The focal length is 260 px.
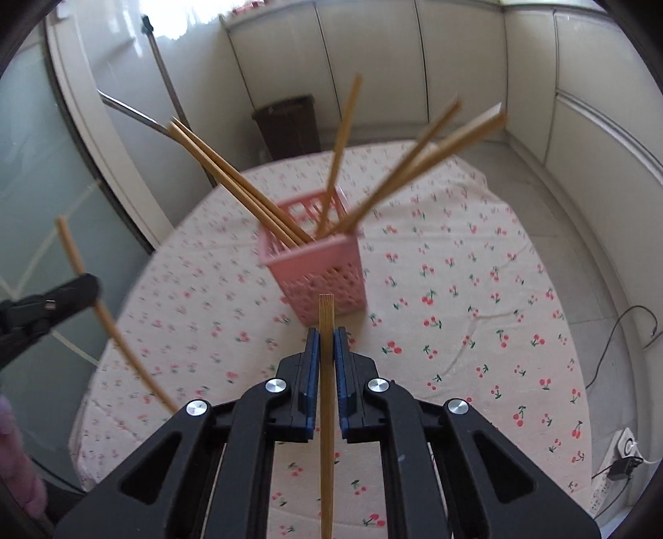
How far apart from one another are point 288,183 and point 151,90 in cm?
55.2

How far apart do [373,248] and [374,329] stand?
0.106m

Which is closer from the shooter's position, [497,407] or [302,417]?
[302,417]

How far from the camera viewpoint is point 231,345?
254 millimetres

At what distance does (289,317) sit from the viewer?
264 millimetres

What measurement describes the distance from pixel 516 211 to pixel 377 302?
0.725 meters

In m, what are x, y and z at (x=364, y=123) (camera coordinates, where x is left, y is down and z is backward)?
(-0.172, -0.699, -1.032)

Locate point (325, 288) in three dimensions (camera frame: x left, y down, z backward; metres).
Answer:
(0.002, 0.012, -0.215)

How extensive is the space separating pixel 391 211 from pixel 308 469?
311 millimetres

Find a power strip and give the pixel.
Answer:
(602, 482)

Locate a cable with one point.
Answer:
(656,323)

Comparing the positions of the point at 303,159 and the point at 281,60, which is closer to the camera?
the point at 303,159

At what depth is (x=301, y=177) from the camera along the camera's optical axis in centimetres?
43.9

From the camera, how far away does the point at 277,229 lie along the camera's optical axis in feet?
0.675

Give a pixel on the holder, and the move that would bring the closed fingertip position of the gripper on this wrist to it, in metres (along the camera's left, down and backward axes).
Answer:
[318,273], offset (0.007, -0.038, -0.069)

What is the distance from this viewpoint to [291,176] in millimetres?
450

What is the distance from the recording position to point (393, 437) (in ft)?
0.178

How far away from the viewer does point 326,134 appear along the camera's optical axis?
1.102 meters

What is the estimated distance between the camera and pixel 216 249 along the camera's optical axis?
1.204 ft

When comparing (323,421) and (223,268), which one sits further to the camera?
(223,268)
